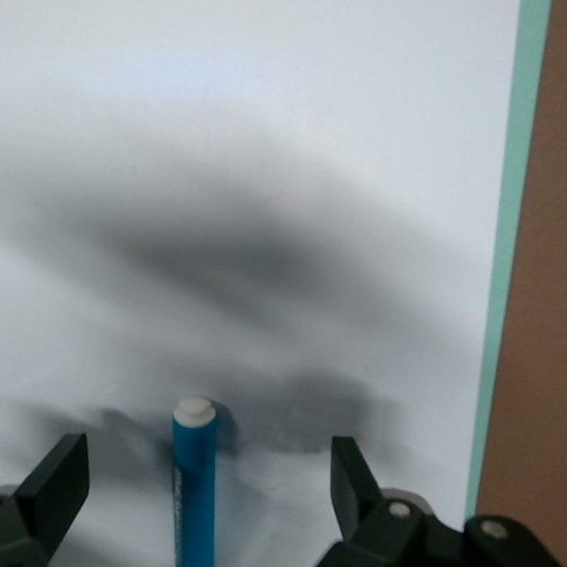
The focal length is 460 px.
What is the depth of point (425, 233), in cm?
15.8
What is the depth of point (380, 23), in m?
0.144
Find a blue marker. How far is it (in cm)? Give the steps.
Position in the image: (194, 484)
Edge pixels: (173, 481), (214, 481)
Apparent span = 214 - 173 = 41 px
Actual span ≈ 1.5 cm
Distance = focal length · actual span / apparent span = 460 · 1.5 / 41 = 16.8 cm
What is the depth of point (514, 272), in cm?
16.2
